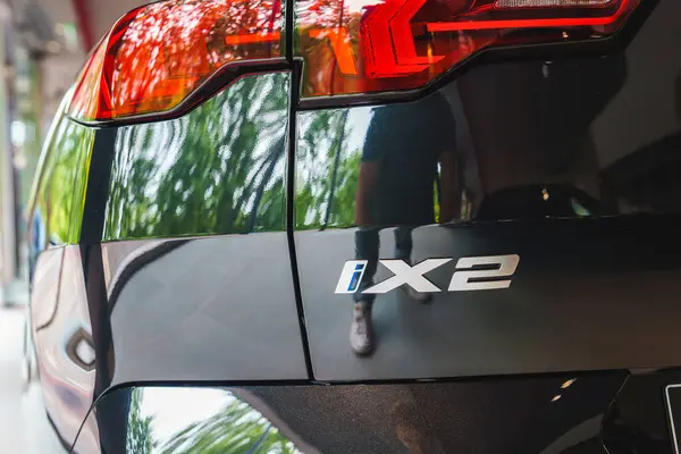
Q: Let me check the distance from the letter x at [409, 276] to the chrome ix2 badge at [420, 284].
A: about 0.5 in
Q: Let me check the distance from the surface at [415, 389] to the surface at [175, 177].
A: about 11.2 in
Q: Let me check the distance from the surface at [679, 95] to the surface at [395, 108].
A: about 9.5 in
